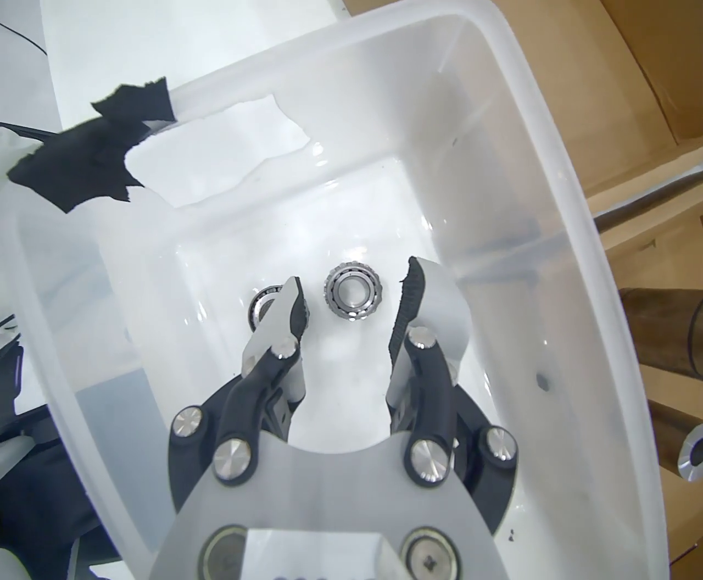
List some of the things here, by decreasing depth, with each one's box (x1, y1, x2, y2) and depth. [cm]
- metal roller bearing: [325, 261, 382, 321], 17.4 cm
- metal roller bearing: [248, 285, 309, 331], 16.4 cm
- translucent plastic bin: [0, 0, 667, 580], 13.6 cm
- black tape piece: [8, 78, 175, 213], 8.9 cm

